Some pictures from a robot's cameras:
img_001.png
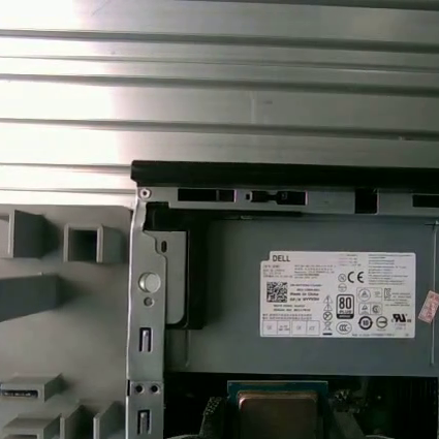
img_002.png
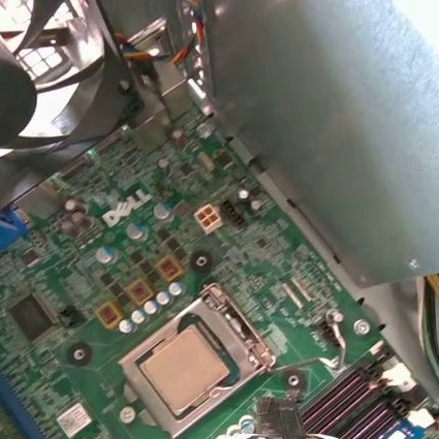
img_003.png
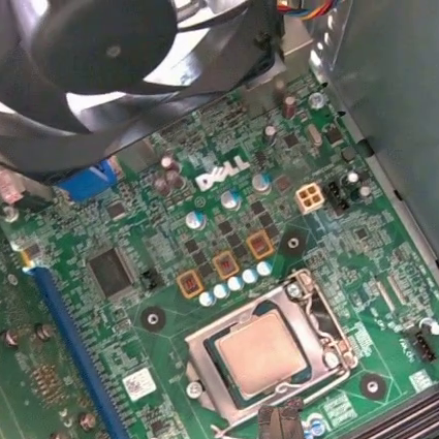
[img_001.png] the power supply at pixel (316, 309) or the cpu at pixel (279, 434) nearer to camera Should be the cpu.
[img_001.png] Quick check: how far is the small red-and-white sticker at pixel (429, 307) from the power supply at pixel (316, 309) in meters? I'd say 0.057 m.
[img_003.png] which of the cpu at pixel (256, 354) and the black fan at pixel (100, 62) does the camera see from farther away The cpu, it's more distant.
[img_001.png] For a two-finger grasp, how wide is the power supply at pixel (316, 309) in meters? Maybe 0.078 m.
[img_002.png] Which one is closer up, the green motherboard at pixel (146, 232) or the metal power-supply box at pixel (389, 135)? The metal power-supply box is nearer the lens.
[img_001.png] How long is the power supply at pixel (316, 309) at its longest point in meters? Looks like 0.113 m.
